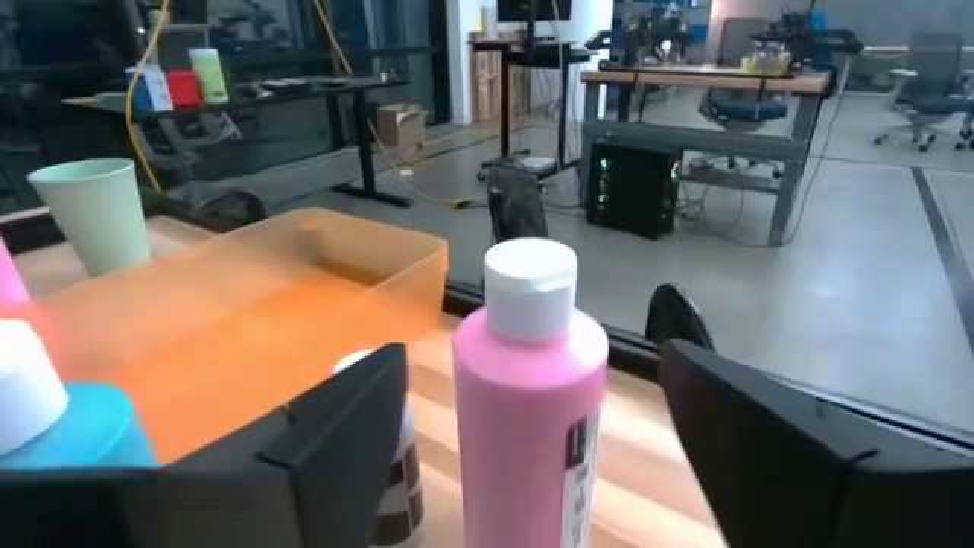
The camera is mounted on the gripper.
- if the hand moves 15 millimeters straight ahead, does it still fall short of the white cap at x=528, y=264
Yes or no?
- yes
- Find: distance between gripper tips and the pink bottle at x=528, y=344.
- About 0.032 meters.
